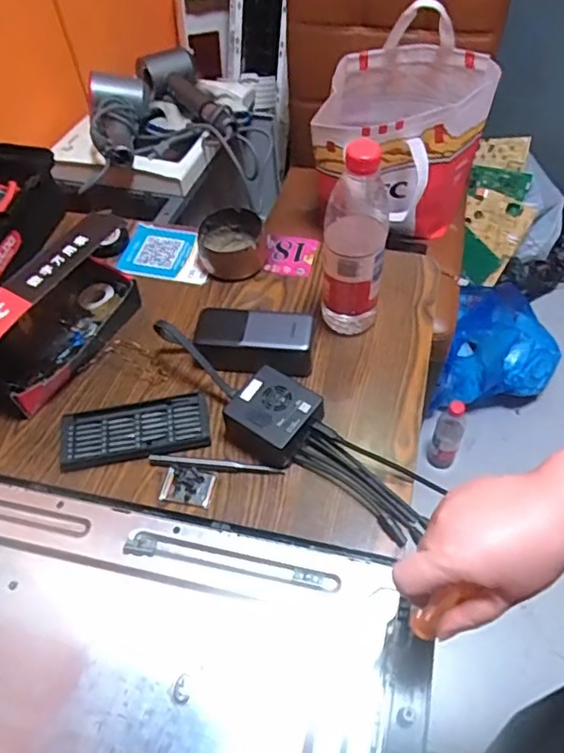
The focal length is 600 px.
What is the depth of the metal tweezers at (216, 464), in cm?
61.5
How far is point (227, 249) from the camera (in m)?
0.76
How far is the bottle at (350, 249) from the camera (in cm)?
63.9
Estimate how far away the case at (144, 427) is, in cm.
63.7
